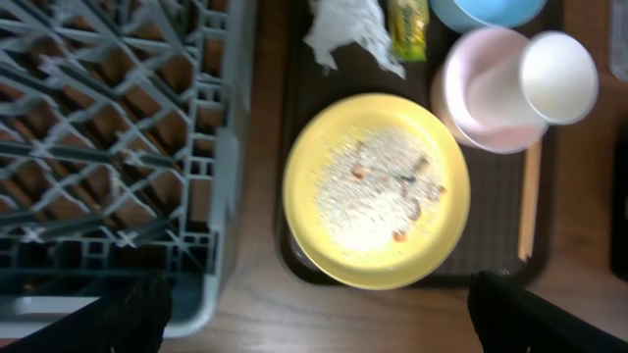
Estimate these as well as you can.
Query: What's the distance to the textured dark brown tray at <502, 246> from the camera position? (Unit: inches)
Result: 13.7 inches
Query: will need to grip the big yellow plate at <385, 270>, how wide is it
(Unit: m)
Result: 0.186 metres
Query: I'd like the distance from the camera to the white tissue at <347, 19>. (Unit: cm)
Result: 29.7 centimetres
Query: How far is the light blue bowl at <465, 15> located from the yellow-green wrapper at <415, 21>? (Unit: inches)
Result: 1.8 inches
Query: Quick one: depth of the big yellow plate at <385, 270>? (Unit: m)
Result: 0.320 metres
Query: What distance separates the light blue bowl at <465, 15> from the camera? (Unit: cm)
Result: 29.6 centimetres
